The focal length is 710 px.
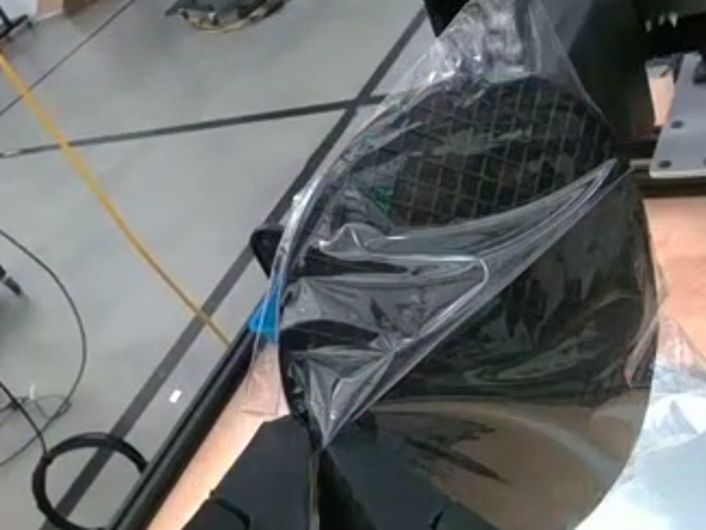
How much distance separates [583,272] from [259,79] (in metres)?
3.58

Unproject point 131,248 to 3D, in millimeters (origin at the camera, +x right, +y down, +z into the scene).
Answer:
(-878, -66, 2697)

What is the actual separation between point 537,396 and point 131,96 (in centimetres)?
437.6

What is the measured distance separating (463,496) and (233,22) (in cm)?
463.5

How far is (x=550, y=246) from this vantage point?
12.5 cm

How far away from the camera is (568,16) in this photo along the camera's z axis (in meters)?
0.17

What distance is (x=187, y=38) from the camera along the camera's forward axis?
4.57 meters

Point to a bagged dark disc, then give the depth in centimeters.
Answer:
[498, 266], 12.0 centimeters

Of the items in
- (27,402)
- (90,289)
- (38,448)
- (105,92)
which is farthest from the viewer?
(105,92)

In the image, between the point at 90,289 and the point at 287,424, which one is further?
the point at 90,289

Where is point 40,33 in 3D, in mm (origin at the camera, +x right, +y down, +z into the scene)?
(-2734, -2032, 5927)

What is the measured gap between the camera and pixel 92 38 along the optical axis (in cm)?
539.8

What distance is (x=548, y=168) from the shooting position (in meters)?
0.12

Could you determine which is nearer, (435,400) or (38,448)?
(435,400)

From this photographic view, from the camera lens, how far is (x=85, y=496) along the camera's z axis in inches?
67.49

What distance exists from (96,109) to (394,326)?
4505 millimetres

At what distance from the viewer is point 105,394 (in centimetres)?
205.0

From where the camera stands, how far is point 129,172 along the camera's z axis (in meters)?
3.27
